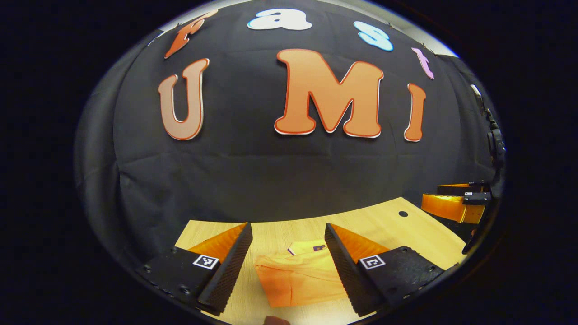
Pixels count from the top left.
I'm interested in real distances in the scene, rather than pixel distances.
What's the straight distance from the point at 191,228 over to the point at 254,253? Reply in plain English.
Looks like 31.2 cm.
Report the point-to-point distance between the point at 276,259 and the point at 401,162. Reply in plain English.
Approximately 65.8 cm.
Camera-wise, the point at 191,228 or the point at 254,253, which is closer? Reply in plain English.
Looks like the point at 254,253.
